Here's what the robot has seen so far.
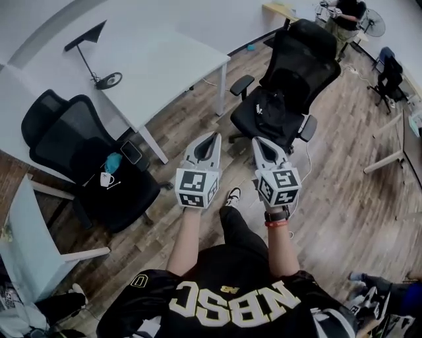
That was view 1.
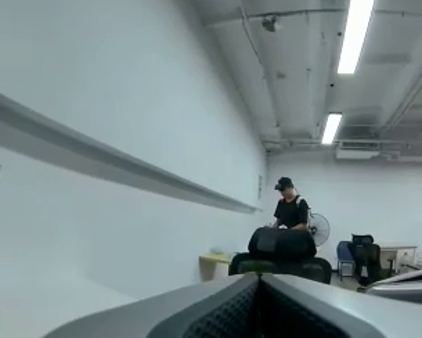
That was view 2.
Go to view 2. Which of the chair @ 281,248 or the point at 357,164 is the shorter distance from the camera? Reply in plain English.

That's the chair @ 281,248.

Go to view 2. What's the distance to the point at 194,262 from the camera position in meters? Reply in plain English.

It's roughly 2.10 m from the lens.

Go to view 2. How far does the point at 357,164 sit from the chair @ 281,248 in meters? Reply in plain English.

Roughly 4.51 m.

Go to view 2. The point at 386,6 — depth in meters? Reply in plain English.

1.33 m from the camera.

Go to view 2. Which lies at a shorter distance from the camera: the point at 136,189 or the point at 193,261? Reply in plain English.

The point at 136,189 is in front.

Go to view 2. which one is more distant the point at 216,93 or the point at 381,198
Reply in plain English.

The point at 381,198 is further away.

